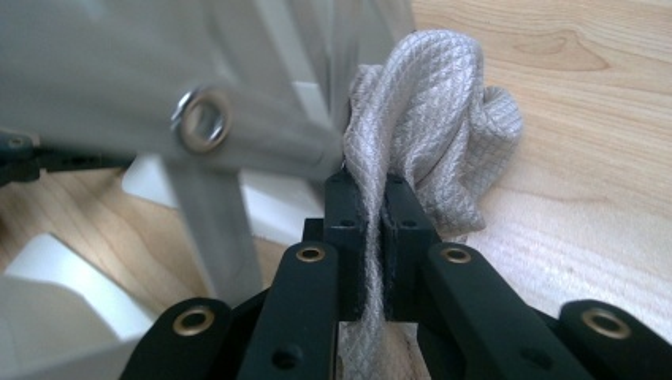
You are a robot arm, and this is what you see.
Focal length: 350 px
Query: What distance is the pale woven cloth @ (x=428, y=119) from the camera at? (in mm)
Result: 106
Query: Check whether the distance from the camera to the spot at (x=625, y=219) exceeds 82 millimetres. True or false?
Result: true
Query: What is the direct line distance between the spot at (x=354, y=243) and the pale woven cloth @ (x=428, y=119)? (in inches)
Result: 1.9
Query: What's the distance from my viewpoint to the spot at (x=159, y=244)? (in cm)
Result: 15.8
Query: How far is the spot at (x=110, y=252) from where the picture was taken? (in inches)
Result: 6.4
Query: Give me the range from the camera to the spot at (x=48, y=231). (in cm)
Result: 17.9
